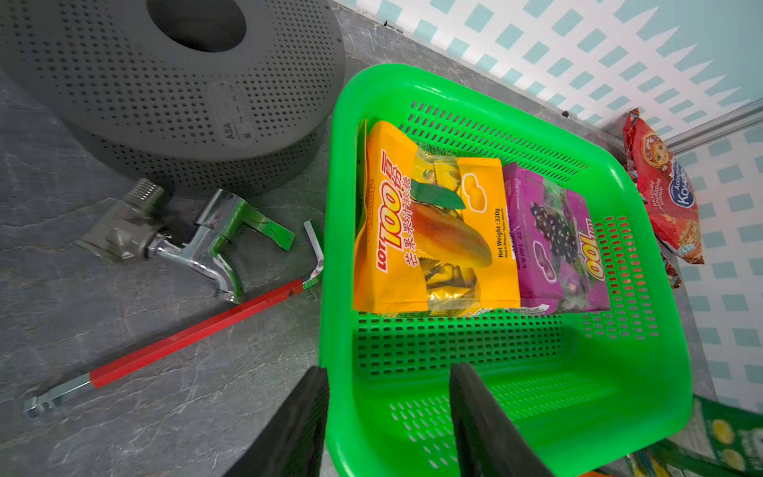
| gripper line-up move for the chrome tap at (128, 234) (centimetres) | left by 16; up by 1 |
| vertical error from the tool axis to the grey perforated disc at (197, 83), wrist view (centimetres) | up by 9 |
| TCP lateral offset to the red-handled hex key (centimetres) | left by 17 |
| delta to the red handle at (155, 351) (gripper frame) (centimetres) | left by 15; down by 5; forward by 6 |
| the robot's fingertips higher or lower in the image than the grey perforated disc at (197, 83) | lower |
